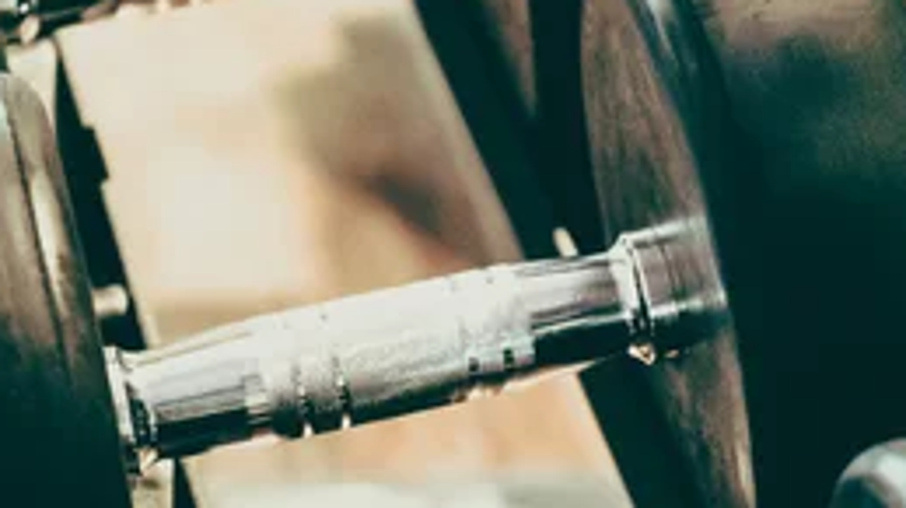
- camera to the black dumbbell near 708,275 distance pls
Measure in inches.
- approx. 27.6 inches
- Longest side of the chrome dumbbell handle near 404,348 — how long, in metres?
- approx. 0.138 metres
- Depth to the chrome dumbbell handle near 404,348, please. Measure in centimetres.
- approx. 73.1 centimetres
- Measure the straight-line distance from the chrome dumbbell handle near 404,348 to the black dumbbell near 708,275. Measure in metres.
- approx. 0.078 metres
